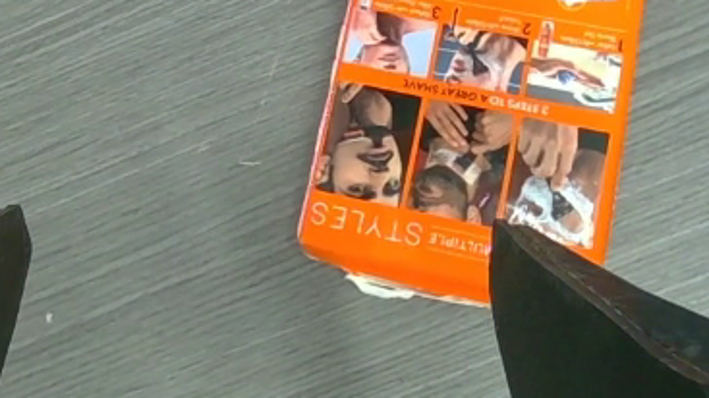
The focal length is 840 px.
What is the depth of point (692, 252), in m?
0.294
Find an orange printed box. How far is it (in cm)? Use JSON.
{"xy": [483, 64], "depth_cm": 29.1}
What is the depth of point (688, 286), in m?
0.291
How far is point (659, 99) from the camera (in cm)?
30.5
